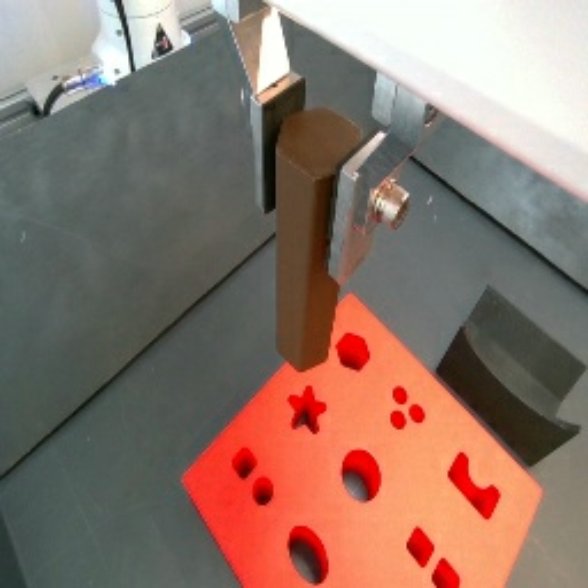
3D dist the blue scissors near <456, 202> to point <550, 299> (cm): Not in frame.
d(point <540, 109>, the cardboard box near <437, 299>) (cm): Cardboard box not found.
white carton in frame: No.
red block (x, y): <315, 460>
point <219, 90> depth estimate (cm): 45.0
